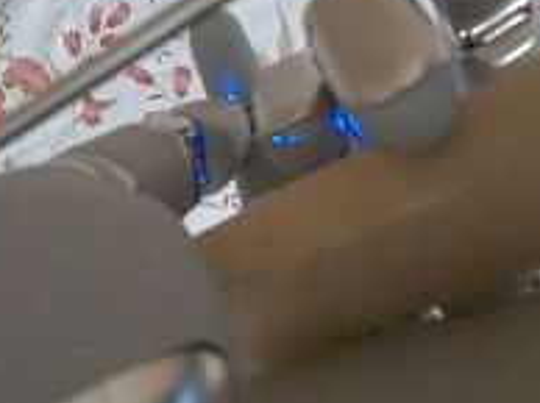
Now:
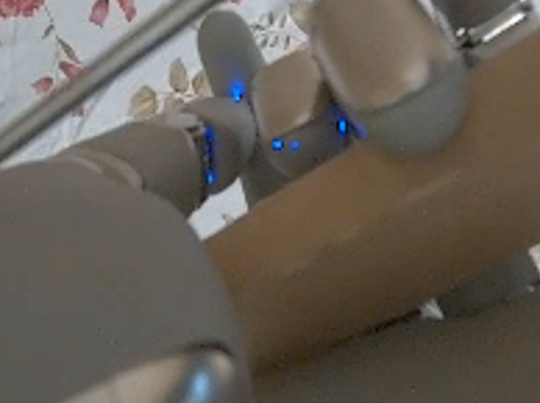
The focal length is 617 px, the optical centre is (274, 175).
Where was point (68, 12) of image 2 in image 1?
out of view
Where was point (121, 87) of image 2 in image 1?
out of view
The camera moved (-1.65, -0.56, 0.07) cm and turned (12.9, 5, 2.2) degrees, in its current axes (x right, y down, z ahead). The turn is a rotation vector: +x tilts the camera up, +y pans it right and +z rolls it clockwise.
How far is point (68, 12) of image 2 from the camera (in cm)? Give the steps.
In image 1: out of view, so can't triangulate
Depth by eye ≈ 45.2 cm
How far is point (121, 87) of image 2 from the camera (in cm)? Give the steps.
In image 1: out of view, so can't triangulate
Depth by eye ≈ 44.6 cm
